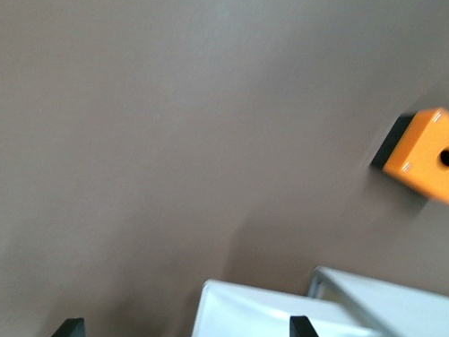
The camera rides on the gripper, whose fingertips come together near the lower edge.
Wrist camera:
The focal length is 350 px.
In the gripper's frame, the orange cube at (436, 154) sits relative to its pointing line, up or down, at 8.1 cm up.
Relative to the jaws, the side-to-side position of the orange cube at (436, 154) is 24.8 cm right.
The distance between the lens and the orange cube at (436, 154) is 35.6 cm.
